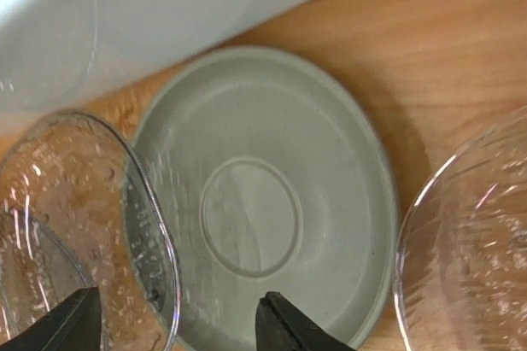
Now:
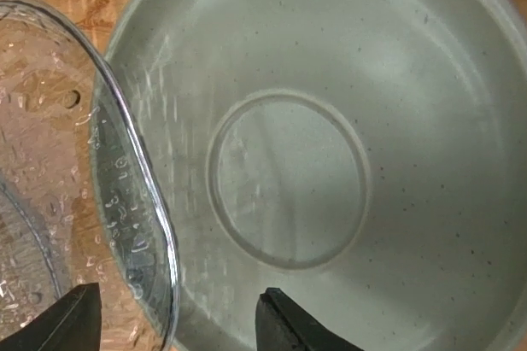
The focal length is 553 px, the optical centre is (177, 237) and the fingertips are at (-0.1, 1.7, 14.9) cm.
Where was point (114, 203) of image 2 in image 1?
[137, 244]
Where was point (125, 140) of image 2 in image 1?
[144, 198]
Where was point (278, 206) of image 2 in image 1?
[246, 234]
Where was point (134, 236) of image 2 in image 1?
[152, 265]
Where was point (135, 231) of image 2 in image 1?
[152, 262]
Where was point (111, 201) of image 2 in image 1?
[135, 242]
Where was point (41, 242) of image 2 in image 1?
[85, 281]
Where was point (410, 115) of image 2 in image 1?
[316, 167]
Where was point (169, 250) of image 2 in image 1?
[174, 268]
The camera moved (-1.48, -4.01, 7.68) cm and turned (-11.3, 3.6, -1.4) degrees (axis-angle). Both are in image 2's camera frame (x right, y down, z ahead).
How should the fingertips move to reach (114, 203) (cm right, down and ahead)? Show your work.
Same point in image 1: (137, 244)
Lens distortion: small
Without the rotation = (137, 244) rotated by (11.3, -3.6, 1.4) degrees = (102, 132)
Disparity in y = 132 − 203 = -71 px
Pixels from centre = 132 − 237 = -105 px
Depth = (focal length × move down − pixels from centre × move ahead) / disparity = (553 × (-4.01) − (-105) × 7.68) / (-71) = (-2217.53 − (-806.4)) / (-71) = -1411.13 / (-71) = 19.9 cm
Right of the camera = (x − centre x) × depth / focal length = (114 − 177) × 19.9 / 553 = -2.3 cm
Down from the camera = (y − centre y) × depth / focal length = (203 − 237) × 19.9 / 553 = -1.2 cm
Offset = (right, down, depth) − fingertips = (-2.3, -1.2, 19.9) − (-0.1, 1.7, 14.9) = (-2.2, -2.9, 5.0) cm
Between the fingers? no
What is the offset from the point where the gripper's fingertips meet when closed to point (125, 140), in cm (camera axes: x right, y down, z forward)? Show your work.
Same point in image 1: (144, 198)
Lens distortion: small
Without the rotation = (144, 198) rotated by (11.3, -3.6, 1.4) degrees = (109, 83)
Disparity in y = 83 − 140 = -57 px
Pixels from centre = 83 − 237 = -154 px
Depth = (focal length × move down − pixels from centre × move ahead) / disparity = (553 × (-4.01) − (-154) × 7.68) / (-57) = (-2217.53 − (-1182.72)) / (-57) = -1034.81 / (-57) = 18.2 cm
Right of the camera = (x − centre x) × depth / focal length = (125 − 177) × 18.2 / 553 = -1.7 cm
Down from the camera = (y − centre y) × depth / focal length = (140 − 237) × 18.2 / 553 = -3.2 cm
Offset = (right, down, depth) − fingertips = (-1.7, -3.2, 18.2) − (-0.1, 1.7, 14.9) = (-1.6, -4.9, 3.3) cm
Between the fingers? no
